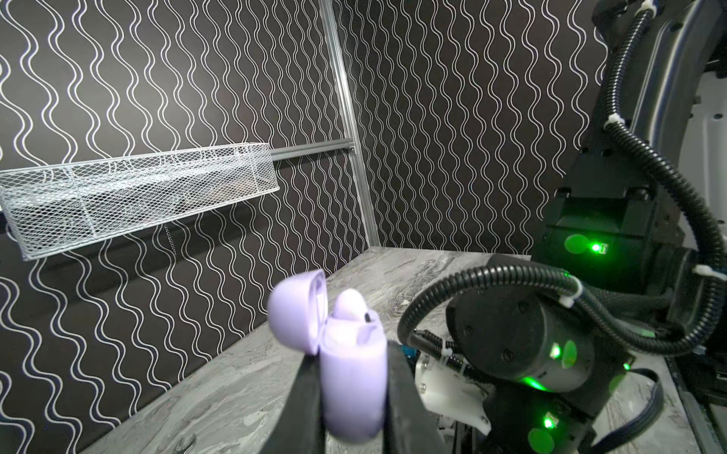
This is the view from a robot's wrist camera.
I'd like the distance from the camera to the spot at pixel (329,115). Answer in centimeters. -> 93.4 cm or so.
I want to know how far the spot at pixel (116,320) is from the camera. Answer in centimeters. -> Approximately 48.3 cm.
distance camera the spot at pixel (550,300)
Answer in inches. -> The depth is 5.7 in.
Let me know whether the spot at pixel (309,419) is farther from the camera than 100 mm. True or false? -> False.
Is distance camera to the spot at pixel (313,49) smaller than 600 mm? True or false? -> False.
